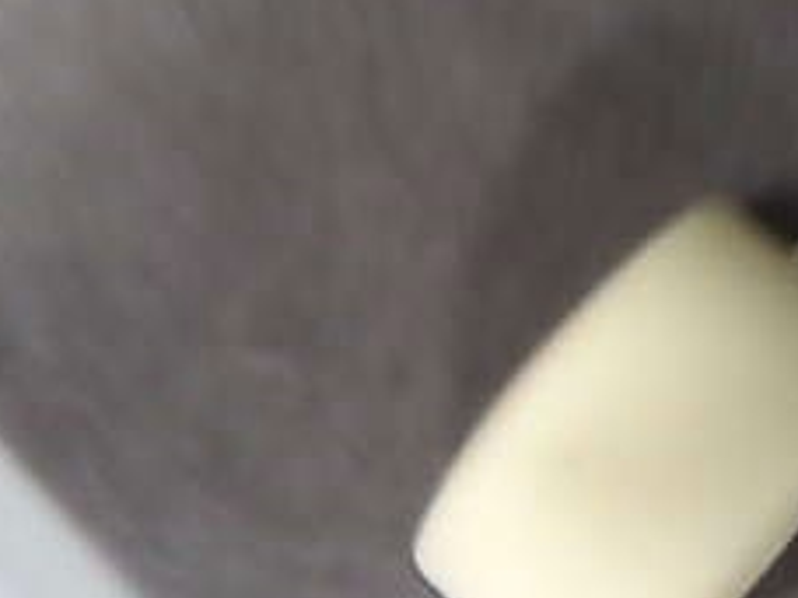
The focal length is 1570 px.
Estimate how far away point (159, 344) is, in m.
0.242
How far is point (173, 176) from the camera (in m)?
0.241
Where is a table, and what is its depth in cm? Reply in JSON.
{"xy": [180, 78], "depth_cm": 24.1}
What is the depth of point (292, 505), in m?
0.235
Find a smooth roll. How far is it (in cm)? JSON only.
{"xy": [659, 459], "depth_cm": 17.6}
